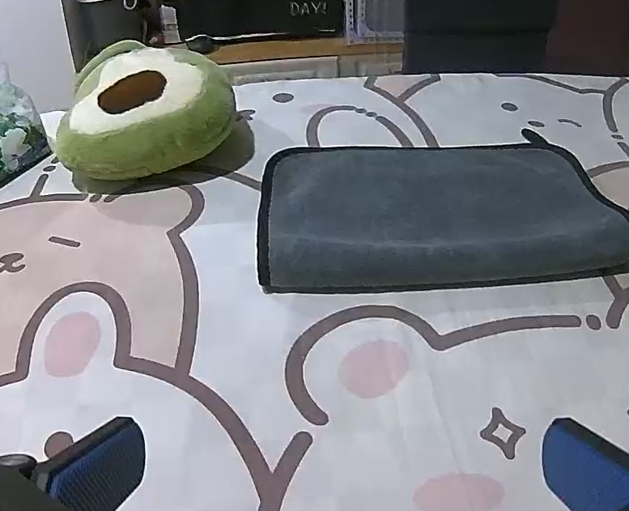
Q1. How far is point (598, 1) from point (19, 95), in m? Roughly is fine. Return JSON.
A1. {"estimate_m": 1.90}

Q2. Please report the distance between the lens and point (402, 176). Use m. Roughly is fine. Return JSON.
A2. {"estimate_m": 0.52}

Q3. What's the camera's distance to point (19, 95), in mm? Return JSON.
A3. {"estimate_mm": 577}

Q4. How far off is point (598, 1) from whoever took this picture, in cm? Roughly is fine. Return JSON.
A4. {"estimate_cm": 179}

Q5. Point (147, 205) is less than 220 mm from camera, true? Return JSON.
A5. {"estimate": false}

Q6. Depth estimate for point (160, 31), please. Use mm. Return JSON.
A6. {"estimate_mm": 2216}

